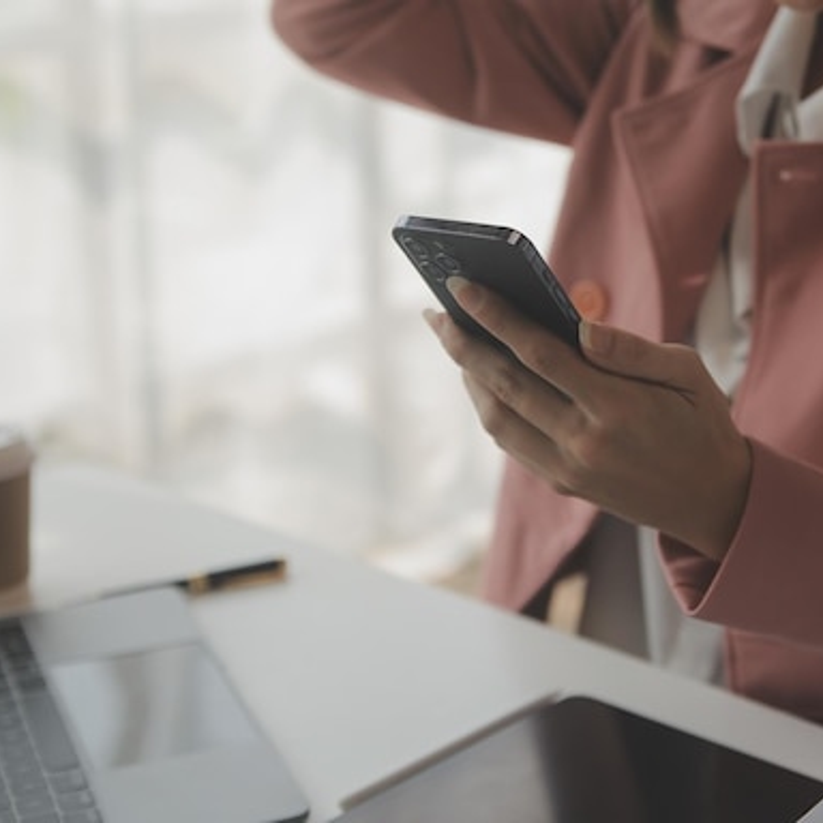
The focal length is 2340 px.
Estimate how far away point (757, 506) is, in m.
1.197
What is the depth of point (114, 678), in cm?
128.5
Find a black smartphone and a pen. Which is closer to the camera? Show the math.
Black smartphone: at (487, 268), depth ≈ 110.0 cm
Pen: at (219, 579), depth ≈ 142.5 cm
Comparison: 110.0 < 142.5
Closer: black smartphone
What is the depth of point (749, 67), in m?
1.520
